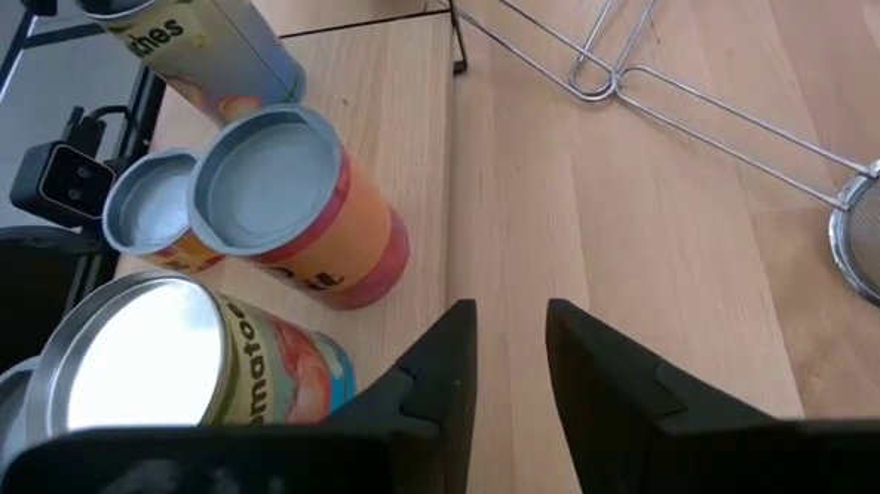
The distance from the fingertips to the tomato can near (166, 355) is 11.3 cm.
